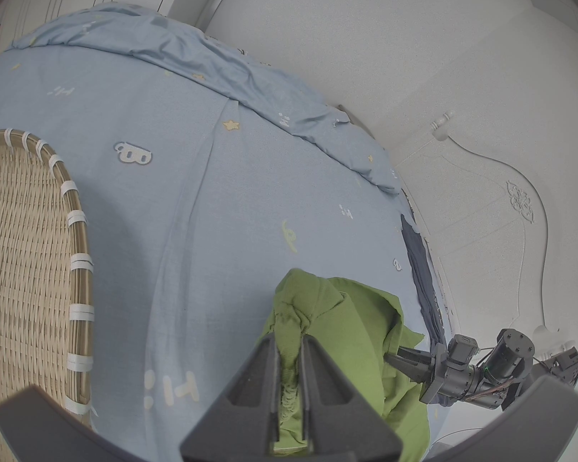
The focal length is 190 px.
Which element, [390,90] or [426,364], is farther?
[390,90]

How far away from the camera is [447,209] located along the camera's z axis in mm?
803

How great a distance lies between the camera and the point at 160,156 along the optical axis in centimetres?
20.0

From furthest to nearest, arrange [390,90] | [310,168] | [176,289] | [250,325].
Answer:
[390,90]
[310,168]
[250,325]
[176,289]

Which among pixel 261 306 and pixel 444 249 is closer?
pixel 261 306

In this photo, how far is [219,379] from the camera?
13.1 centimetres

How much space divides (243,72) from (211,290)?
49.9 cm

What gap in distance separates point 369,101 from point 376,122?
0.24m

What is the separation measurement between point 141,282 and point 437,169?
1.32 m

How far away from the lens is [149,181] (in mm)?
178

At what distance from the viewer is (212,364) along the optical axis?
0.445 ft

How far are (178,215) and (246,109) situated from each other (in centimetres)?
33.3

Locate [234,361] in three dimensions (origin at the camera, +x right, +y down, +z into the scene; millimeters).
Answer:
(-52, 123, 148)

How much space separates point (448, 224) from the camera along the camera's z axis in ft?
2.58

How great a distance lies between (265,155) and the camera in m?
0.34

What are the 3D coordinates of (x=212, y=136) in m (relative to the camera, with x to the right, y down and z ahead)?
(-0.125, -0.156, 0.273)

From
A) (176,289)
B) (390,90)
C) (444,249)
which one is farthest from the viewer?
(390,90)

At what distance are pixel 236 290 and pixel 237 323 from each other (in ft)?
0.11

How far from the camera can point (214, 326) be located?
15.5 centimetres

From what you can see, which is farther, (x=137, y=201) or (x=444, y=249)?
(x=444, y=249)

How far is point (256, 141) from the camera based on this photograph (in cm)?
34.2

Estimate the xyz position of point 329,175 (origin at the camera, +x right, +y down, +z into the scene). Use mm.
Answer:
(103, -143, 463)

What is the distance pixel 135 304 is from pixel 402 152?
58.11 inches
